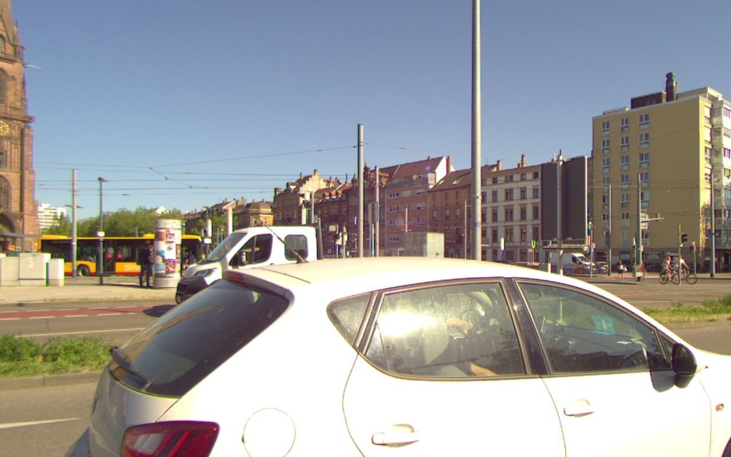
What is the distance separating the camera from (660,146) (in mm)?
76567

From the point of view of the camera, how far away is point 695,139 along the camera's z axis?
7295 centimetres

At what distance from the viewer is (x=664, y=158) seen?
76.0 m

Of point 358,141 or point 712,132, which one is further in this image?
point 712,132

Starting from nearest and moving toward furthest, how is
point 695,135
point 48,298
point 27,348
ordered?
point 27,348
point 48,298
point 695,135

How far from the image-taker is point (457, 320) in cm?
360

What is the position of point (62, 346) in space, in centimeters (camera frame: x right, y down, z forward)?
(-394, 148, 765)

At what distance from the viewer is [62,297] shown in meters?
17.9

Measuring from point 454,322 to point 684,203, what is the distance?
82.4 metres

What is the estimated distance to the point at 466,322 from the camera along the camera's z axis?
134 inches

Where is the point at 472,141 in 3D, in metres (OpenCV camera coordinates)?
(2.01, -1.53, 10.33)

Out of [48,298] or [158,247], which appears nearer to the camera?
[48,298]

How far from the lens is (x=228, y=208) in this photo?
2558 cm

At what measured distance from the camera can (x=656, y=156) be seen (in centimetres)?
7695

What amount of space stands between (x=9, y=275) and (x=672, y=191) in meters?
76.2

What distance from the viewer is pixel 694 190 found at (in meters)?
72.8

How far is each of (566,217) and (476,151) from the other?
99.4 inches

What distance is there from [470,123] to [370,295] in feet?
28.8

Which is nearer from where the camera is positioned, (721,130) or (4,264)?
(4,264)

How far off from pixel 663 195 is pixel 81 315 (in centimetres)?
7922

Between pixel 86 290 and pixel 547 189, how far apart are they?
16.6 meters

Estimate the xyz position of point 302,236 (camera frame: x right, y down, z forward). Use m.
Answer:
(-1.57, 0.21, 14.54)

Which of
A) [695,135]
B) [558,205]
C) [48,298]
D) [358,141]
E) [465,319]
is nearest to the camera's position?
[465,319]
